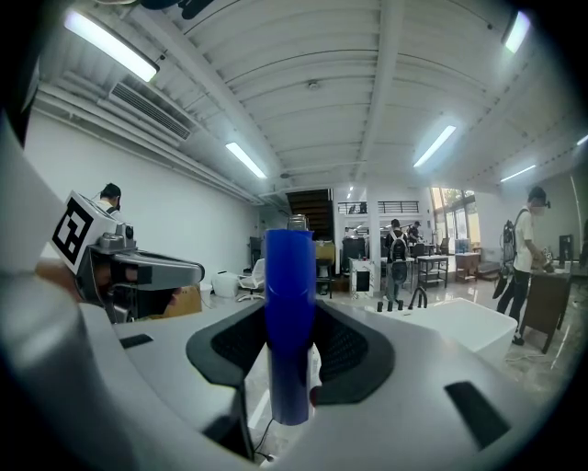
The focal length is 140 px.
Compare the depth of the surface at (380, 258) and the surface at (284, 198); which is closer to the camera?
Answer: The surface at (380, 258) is in front.
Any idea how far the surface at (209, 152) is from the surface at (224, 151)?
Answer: Roughly 0.32 metres in a straight line.
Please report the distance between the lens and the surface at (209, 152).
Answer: About 2.20 metres.
